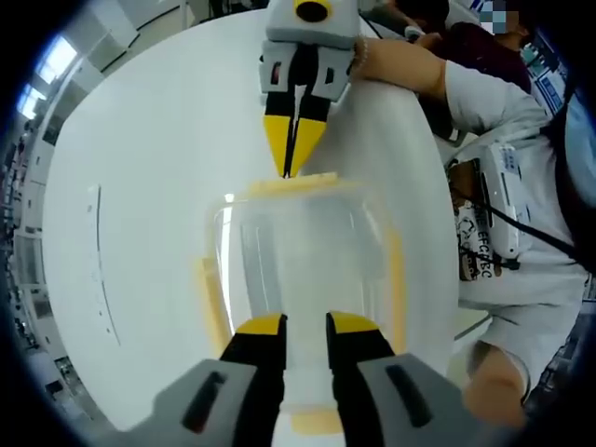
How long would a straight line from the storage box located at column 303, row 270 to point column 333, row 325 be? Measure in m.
0.112

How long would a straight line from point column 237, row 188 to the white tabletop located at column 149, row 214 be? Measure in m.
0.137

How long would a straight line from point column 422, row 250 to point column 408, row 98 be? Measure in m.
0.234

